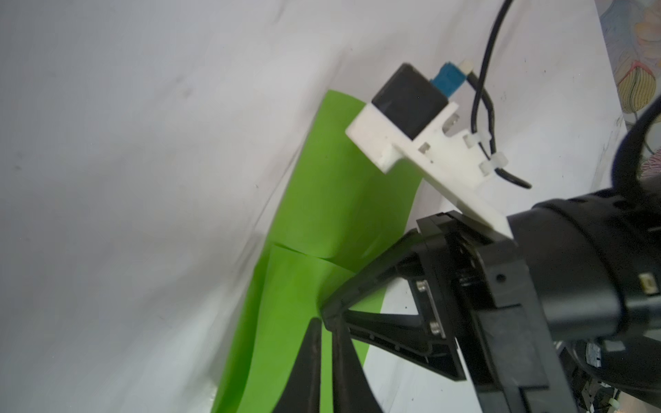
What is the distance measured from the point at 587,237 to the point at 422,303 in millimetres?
73

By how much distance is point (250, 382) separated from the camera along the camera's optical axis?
13.9 centimetres

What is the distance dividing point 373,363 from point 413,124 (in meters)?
0.160

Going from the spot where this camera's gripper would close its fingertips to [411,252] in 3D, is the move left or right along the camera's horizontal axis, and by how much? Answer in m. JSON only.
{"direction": "right", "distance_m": 0.043}

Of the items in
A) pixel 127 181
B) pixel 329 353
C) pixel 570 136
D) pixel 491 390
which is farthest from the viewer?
pixel 570 136

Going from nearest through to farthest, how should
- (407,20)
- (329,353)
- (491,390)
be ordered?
(491,390) < (329,353) < (407,20)

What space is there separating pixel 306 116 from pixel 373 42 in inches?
3.16

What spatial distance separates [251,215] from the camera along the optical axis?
14.0 centimetres

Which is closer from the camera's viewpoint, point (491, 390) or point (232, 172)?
point (491, 390)

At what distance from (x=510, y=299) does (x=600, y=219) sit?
0.199ft

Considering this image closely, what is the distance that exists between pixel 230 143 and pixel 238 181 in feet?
0.070

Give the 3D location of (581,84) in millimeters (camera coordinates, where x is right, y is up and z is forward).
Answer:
(330, 141, 298)

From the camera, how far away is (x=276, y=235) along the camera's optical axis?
0.478ft

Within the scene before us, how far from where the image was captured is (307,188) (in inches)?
6.04

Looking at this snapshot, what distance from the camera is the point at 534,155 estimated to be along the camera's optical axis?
10.01 inches

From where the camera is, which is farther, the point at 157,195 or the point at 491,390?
the point at 157,195

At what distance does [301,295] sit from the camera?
0.151 metres

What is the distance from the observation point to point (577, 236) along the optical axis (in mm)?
98

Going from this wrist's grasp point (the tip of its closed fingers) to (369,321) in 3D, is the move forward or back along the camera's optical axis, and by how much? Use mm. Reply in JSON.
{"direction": "forward", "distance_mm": 49}

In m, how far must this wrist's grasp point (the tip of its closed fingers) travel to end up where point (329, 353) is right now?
0.078

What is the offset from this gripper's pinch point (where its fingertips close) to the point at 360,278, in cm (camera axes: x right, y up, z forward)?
(2.1, 0.8, 4.4)

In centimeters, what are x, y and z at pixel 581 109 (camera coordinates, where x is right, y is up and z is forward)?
(32.7, 10.9, 29.6)

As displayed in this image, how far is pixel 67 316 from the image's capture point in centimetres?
10.8

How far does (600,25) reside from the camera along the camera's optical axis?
322mm

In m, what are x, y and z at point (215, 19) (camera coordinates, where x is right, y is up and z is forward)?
(-0.065, 0.098, 0.134)

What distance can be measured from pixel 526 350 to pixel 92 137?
202mm
